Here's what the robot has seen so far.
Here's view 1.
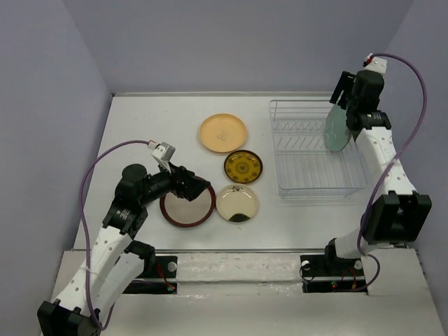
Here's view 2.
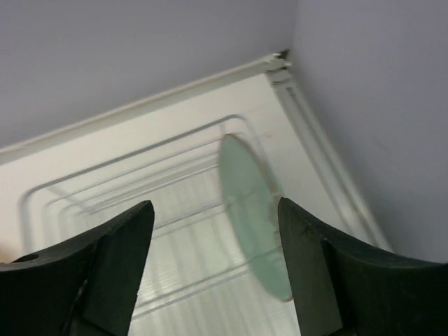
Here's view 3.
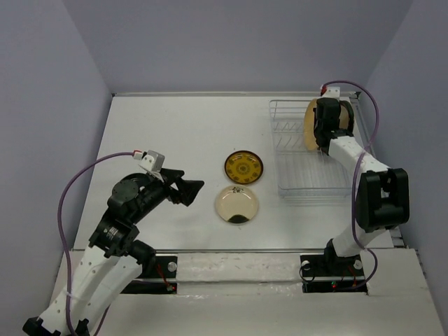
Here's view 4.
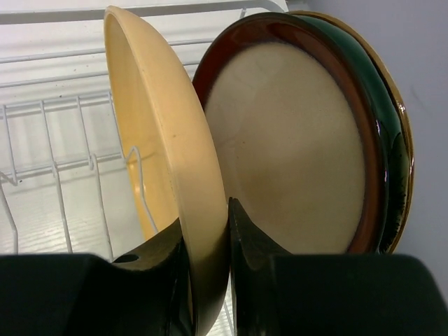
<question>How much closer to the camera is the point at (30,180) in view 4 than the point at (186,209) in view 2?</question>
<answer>0.181 m.</answer>
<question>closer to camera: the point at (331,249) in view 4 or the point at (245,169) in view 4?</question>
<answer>The point at (331,249) in view 4.</answer>
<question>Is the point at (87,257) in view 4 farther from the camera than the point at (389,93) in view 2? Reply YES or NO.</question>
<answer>NO.</answer>
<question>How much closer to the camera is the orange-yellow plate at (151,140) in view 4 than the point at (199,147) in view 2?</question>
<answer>0.258 m.</answer>
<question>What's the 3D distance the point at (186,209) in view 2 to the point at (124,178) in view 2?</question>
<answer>0.122 m.</answer>
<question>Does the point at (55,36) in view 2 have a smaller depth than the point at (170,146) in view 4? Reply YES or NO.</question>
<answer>NO.</answer>
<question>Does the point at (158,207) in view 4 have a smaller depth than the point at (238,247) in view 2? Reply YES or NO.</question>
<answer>YES.</answer>
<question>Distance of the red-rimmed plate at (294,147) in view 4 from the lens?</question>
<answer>0.186 m.</answer>
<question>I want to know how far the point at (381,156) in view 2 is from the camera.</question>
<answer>0.373 m.</answer>
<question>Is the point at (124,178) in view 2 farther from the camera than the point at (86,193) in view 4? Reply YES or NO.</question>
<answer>YES.</answer>
